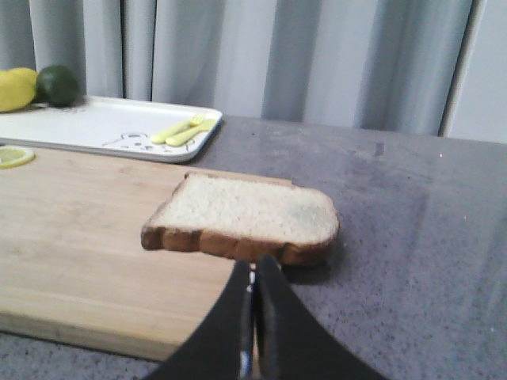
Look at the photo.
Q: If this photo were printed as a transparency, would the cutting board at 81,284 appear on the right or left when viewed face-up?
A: left
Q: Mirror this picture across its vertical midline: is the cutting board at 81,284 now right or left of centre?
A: right
